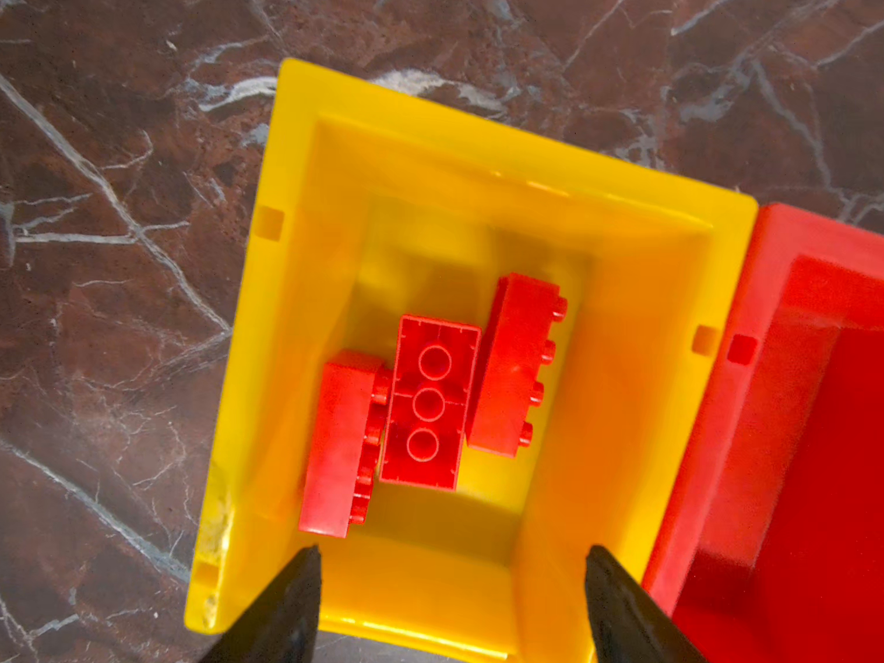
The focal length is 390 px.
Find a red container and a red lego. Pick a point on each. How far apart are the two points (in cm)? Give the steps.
Red container: pixel (833, 561), depth ≈ 16.0 cm
Red lego: pixel (529, 304), depth ≈ 14.2 cm
Offset in the image plane ≈ 16.0 cm
Depth offset = 16.0 − 14.2 = 1.8 cm
Total distance = √(offset in the image plane² + depth offset²) = √(16.0² + 1.8²) = 16.1 cm
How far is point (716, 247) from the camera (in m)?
0.10
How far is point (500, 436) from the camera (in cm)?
14.8
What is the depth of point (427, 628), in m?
0.15
